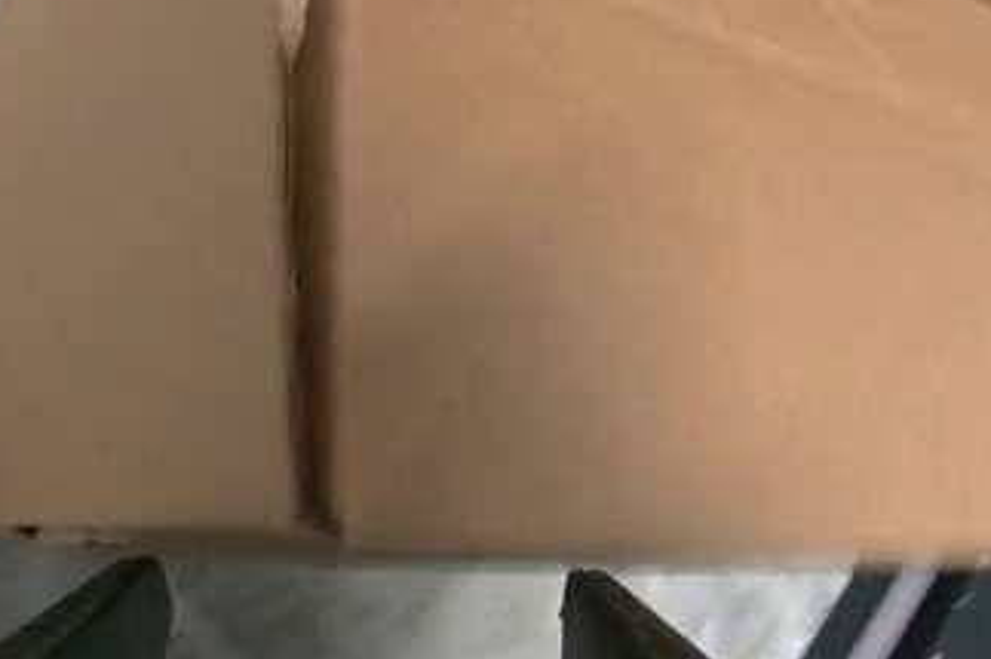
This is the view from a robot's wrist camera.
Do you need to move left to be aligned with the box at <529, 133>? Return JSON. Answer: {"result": false}
